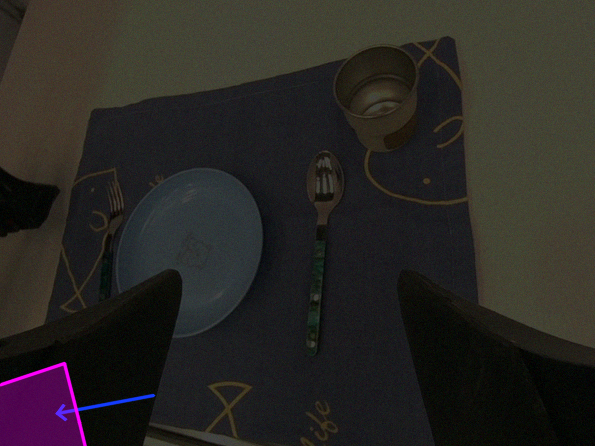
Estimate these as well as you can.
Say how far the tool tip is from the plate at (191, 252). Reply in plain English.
12.5 in, roughly.

